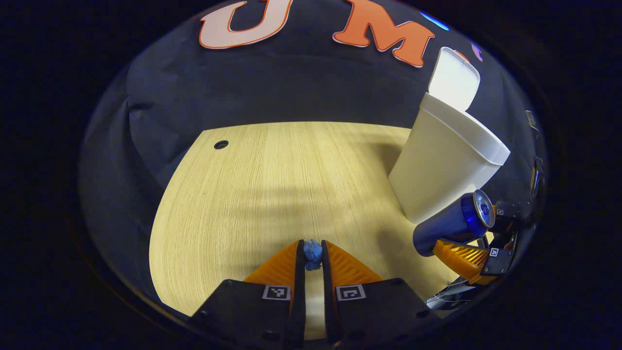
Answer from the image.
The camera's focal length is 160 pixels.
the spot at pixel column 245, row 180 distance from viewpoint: 30 centimetres
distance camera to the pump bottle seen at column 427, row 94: No pump bottle visible
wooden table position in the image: column 272, row 194
